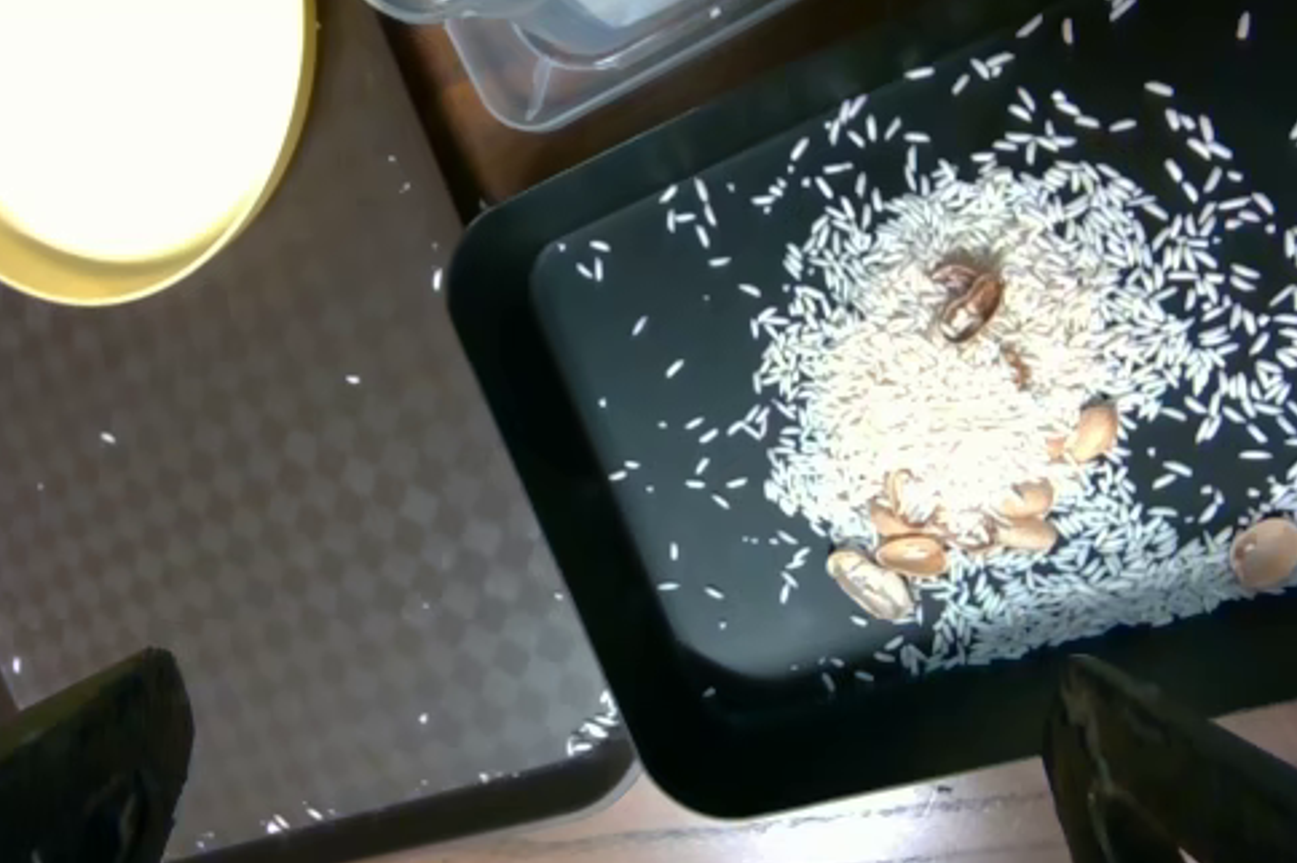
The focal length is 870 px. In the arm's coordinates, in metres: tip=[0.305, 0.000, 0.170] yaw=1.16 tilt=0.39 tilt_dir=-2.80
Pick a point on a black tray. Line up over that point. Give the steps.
Black tray: at (765, 749)
Where the gripper would land: (765, 443)
Gap right in the image ≈ 0.004 m
Gap up in the image ≈ -0.096 m
Image right, in the arm's axes = (cos(yaw), sin(yaw)) = (cos(1.16), sin(1.16)) = (0.399, 0.917)
Image up, in the arm's axes = (-sin(yaw), cos(yaw)) = (-0.917, 0.399)
Move = gap right × image right + gap up × image up = 0.004 × (0.399, 0.917) + (-0.096) × (-0.917, 0.399) = (0.090, -0.035) m
Target = tip + move = (0.305, 0.000) + (0.090, -0.035) = (0.395, -0.035) m
Length of the move = √(0.090² + (-0.035)²) = 0.097 m
Lined up already (within 0.02 m)? 0.097 ≥ 0.02, so no
